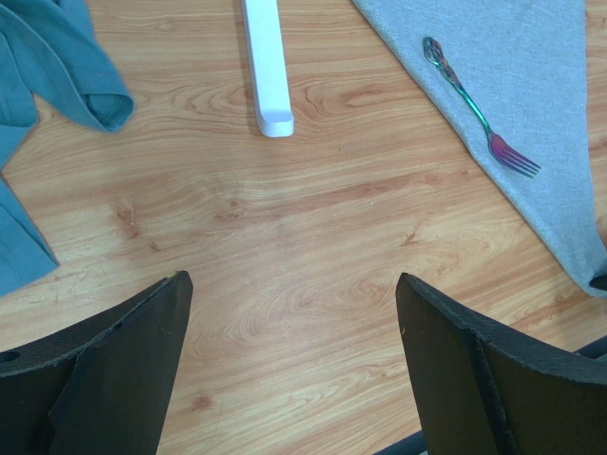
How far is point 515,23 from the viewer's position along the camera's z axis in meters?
0.518

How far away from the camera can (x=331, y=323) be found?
0.406 meters

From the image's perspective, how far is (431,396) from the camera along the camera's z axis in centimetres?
11.2

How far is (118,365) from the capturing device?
87 mm

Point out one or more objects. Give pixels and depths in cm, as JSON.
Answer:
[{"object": "table", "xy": [83, 189], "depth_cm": 32.5}]

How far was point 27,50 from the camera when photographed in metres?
0.292

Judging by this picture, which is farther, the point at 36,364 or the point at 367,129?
the point at 367,129

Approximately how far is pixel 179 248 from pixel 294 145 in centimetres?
14.5

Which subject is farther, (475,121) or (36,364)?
(475,121)

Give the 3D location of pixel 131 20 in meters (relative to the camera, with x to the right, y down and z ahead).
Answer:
(-0.146, -0.176, 0.344)

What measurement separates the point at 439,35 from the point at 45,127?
412mm

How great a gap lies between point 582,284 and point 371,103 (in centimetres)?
38.0

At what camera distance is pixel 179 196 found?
1.162 ft

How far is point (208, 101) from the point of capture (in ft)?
1.204

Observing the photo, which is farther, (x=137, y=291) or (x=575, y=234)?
(x=575, y=234)

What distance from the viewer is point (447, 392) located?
0.100 meters

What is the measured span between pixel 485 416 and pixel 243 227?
1.020 feet

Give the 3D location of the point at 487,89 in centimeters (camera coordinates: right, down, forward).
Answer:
(22.0, -16.5, 49.5)
